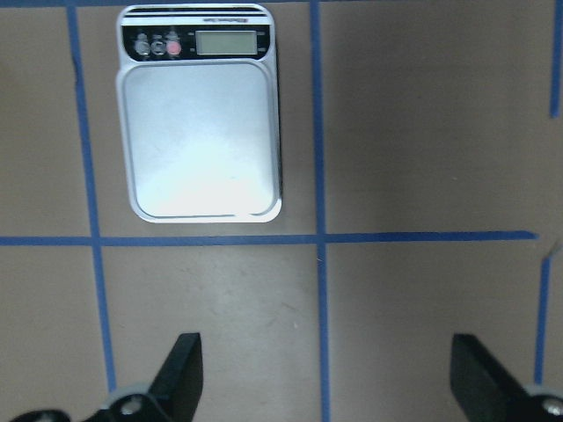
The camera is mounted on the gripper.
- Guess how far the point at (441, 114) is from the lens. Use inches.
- approximately 16.1in
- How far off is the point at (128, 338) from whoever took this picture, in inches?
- approximately 17.4in
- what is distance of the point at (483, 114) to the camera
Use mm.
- approximately 411mm
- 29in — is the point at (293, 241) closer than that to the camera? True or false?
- true
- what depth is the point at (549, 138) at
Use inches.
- approximately 16.3in
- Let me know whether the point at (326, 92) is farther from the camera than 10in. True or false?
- true
